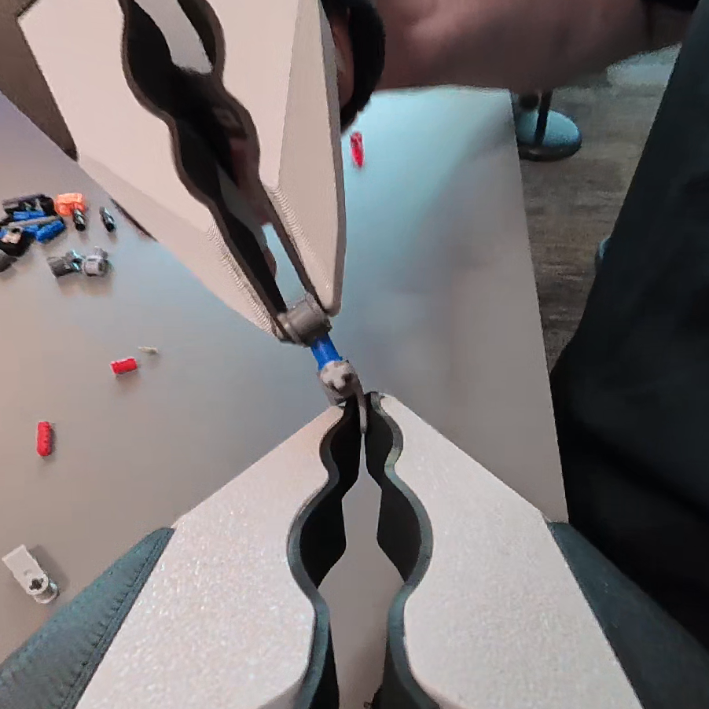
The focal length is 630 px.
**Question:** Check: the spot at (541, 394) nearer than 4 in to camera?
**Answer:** No.

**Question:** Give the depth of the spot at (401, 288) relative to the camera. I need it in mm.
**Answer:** 311 mm.

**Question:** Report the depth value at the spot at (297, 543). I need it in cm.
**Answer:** 8.8 cm.

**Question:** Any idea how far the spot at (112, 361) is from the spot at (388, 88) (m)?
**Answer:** 0.162 m.

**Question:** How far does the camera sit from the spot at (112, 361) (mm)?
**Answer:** 274 mm.

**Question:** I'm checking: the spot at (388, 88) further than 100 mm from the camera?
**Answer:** Yes.

